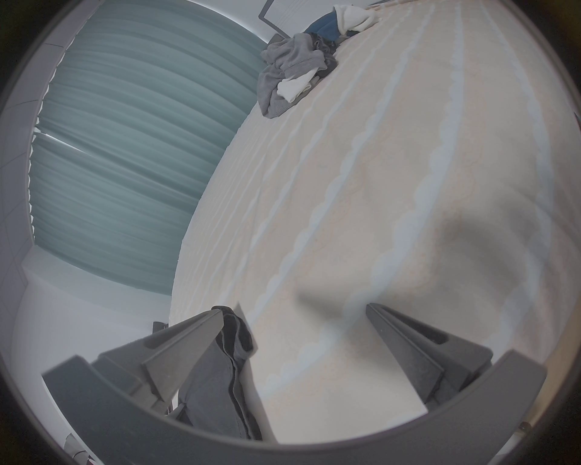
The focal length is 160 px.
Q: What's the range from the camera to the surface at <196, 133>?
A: Its depth is about 44.6 inches.
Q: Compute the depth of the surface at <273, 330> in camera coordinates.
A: It's about 5.2 inches away.
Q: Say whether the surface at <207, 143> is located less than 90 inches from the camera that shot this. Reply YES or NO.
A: YES
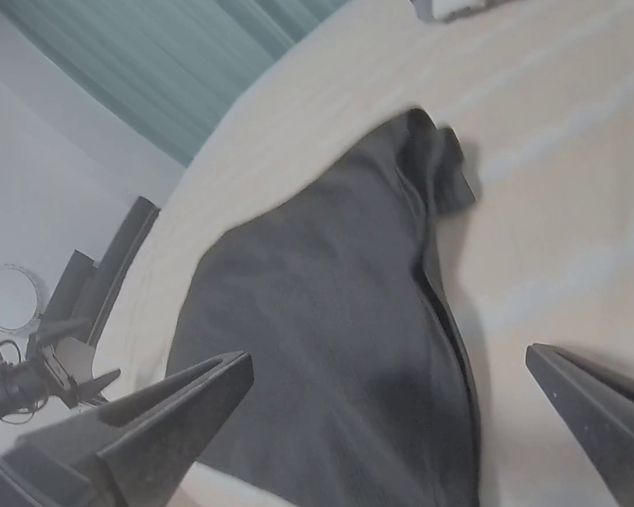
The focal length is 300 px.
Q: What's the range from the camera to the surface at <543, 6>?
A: Its depth is about 5.9 inches.
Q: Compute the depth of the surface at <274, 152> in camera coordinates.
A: It's about 17.3 inches away.
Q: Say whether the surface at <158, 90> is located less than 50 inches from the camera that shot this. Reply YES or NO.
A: NO
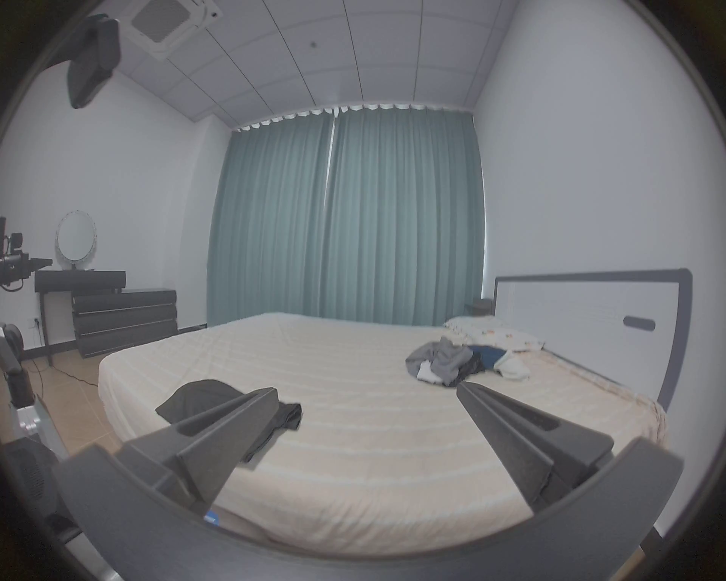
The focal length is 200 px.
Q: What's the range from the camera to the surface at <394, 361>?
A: Its depth is about 33.0 inches.
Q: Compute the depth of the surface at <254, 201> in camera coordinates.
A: It's about 81.5 inches away.
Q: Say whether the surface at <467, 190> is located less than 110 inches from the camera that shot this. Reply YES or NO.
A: YES
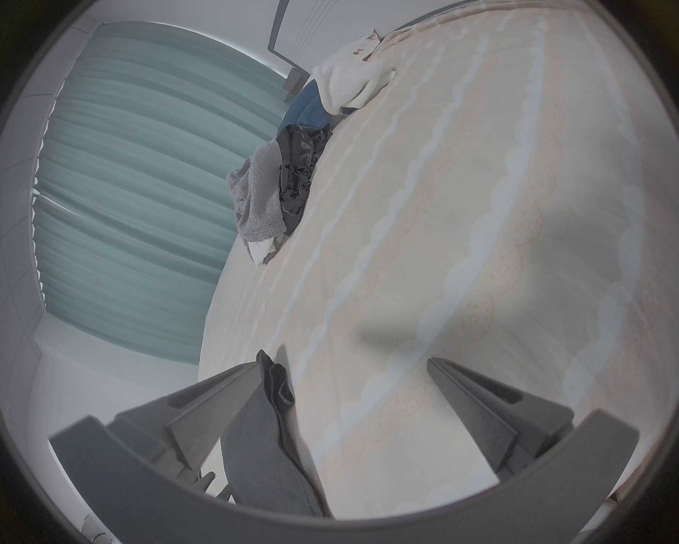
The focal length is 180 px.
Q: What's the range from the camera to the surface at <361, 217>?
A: Its depth is about 6.8 inches.
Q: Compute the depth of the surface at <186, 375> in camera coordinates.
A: It's about 70.1 inches away.
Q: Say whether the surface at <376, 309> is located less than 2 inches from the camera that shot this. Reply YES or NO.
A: NO
